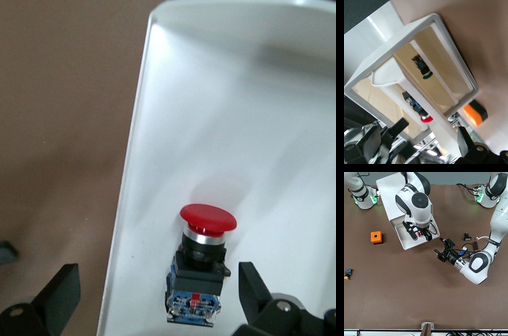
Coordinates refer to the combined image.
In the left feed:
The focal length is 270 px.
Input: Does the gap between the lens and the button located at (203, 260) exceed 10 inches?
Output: no
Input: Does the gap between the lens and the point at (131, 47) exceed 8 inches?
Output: yes
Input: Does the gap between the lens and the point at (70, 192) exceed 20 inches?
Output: no
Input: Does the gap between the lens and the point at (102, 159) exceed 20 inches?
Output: no
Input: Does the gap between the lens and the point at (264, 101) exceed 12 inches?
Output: no
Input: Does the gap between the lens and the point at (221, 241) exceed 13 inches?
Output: no
